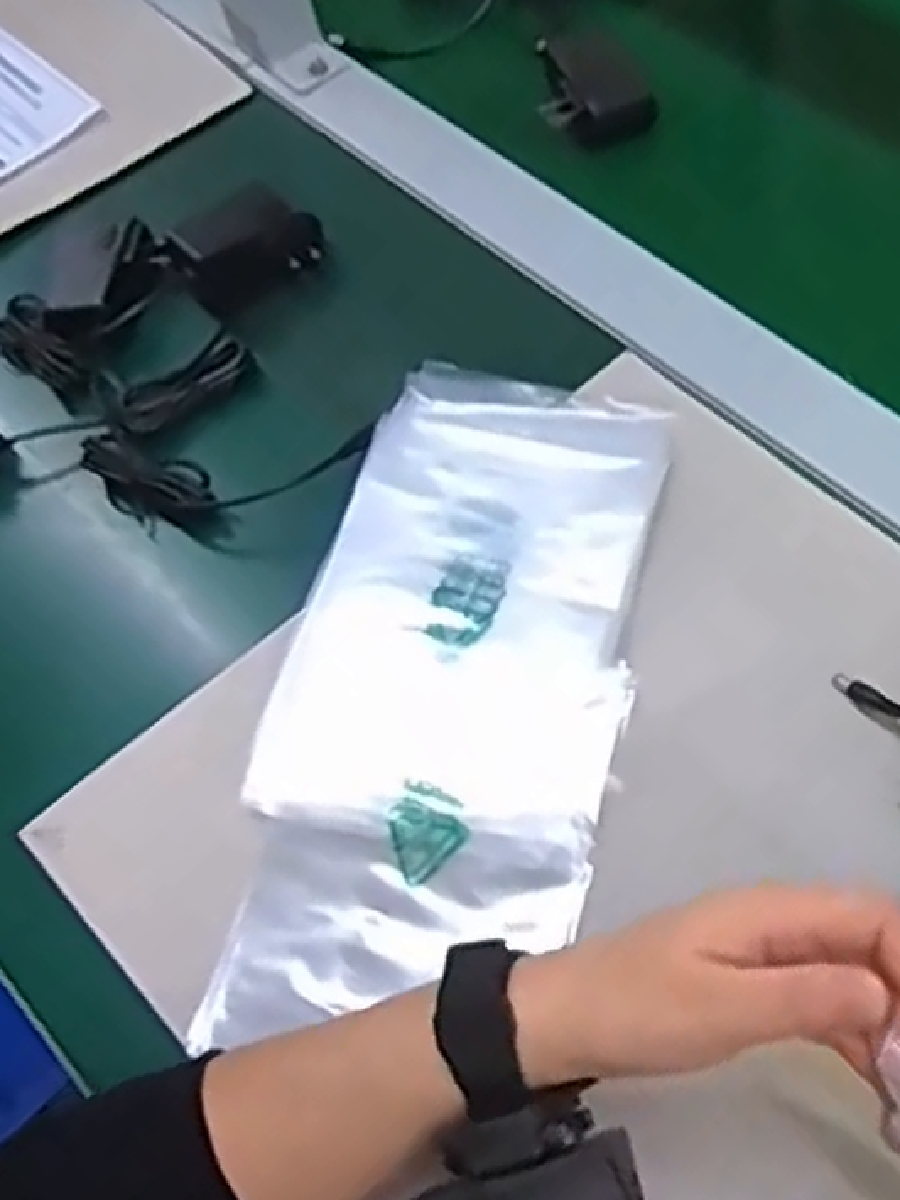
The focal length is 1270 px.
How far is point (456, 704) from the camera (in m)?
0.540
